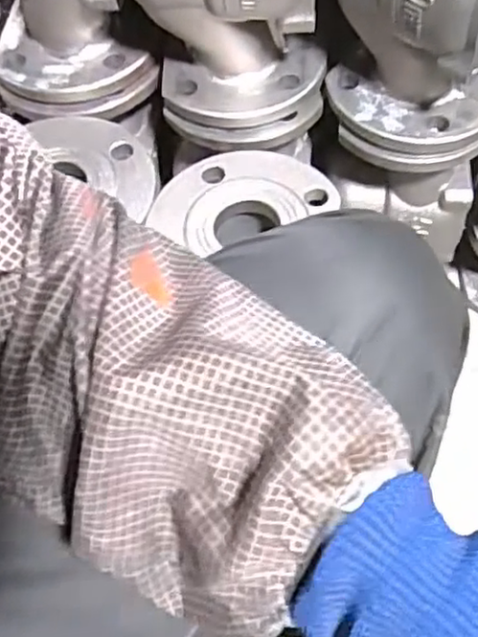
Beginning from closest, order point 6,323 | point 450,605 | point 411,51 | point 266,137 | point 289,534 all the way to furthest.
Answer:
point 450,605 < point 289,534 < point 6,323 < point 411,51 < point 266,137

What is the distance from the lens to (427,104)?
0.534 meters

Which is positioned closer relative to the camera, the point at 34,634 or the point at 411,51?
the point at 34,634

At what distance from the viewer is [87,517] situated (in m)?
0.222

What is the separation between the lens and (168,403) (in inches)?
8.21

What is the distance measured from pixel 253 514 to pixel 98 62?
1.623 feet

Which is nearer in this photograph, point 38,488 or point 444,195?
point 38,488

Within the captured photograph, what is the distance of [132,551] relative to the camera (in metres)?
0.232

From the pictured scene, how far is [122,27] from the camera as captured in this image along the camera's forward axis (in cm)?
60.0

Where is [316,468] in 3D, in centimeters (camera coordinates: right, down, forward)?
(2.3, 4.2, 19.6)

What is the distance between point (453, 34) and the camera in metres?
0.439

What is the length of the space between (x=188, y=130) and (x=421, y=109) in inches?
7.89

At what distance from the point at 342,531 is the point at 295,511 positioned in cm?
1.5

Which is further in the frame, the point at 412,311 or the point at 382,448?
the point at 412,311

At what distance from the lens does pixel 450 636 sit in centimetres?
18.1

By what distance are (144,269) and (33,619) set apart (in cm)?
15.7

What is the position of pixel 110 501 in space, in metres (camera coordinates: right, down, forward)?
(-0.039, 0.056, 0.222)

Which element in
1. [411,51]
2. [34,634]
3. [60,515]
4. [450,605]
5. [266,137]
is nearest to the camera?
[450,605]

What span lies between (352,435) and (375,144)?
0.394 meters

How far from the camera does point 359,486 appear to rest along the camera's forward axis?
201 mm

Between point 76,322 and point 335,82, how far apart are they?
419mm

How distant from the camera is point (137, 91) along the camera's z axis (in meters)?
0.592

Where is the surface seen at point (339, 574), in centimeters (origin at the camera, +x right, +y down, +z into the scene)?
(2.9, 7.1, 19.7)
